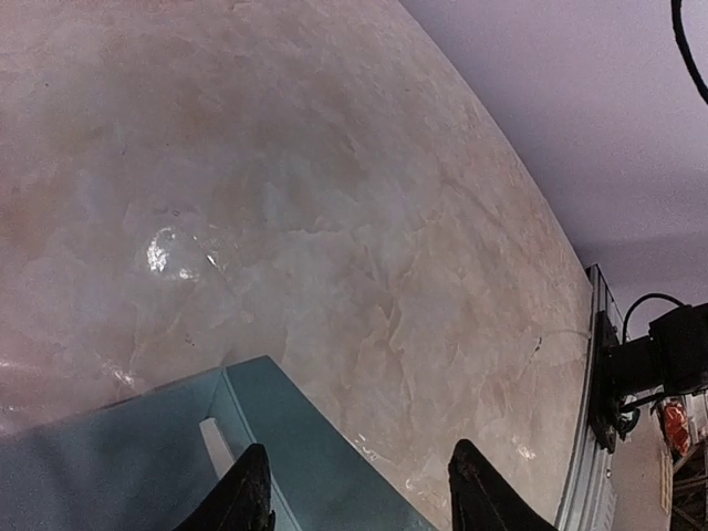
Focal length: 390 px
Is it the point at (673, 427) or the point at (284, 198) that's farther from the camera?
The point at (673, 427)
How far is the point at (183, 253) from where the picture was taken?
0.137 m
Is the point at (278, 257) nearer the camera than the point at (370, 76) is?
Yep
depth of the point at (357, 290)
0.188 m
Camera distance of the point at (209, 125)?
0.166 m
How much is the distance from the point at (183, 253) to the point at (209, 125)?
0.068 m
